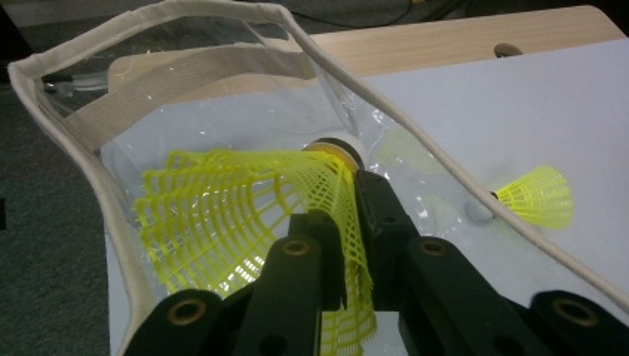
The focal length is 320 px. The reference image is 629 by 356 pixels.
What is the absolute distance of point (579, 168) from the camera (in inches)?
15.04

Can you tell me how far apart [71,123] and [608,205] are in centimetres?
51.3

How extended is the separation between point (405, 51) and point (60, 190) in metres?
1.078

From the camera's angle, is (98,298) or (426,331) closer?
(426,331)

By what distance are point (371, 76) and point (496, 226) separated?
8.76 inches

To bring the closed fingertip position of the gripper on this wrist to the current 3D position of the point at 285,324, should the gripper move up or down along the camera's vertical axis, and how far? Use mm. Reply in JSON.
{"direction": "down", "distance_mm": 16}

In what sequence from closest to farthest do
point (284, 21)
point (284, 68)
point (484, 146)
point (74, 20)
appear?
point (284, 21) → point (284, 68) → point (484, 146) → point (74, 20)

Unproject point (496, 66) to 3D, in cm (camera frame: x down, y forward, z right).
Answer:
(-15.3, 43.7, 24.7)

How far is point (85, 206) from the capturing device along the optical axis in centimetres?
97.2

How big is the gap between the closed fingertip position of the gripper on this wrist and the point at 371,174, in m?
0.017

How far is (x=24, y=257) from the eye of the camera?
0.895m

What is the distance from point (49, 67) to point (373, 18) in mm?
1518

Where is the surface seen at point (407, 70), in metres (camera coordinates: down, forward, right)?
(-0.147, 0.440, 0.126)

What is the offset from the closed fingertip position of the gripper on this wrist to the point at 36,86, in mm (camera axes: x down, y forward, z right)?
(-54, 51, -153)

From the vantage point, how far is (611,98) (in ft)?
1.446

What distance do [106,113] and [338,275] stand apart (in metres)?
0.195

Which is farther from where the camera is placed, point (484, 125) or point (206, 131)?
point (484, 125)

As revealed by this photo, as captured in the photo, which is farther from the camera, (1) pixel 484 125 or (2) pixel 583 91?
(2) pixel 583 91

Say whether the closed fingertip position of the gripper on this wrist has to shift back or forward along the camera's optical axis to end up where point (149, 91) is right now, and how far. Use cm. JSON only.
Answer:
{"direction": "forward", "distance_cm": 10.5}

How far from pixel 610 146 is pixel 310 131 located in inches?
15.03

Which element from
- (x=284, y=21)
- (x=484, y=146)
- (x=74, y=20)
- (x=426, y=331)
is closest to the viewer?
(x=426, y=331)

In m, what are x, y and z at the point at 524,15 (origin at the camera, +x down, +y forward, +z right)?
(-0.270, 0.531, 0.348)

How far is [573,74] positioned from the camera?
0.452 meters

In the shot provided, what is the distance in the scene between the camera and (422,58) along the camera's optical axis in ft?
1.491

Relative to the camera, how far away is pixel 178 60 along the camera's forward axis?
225 mm

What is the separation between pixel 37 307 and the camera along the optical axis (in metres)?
0.849

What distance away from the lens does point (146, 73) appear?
0.215 m
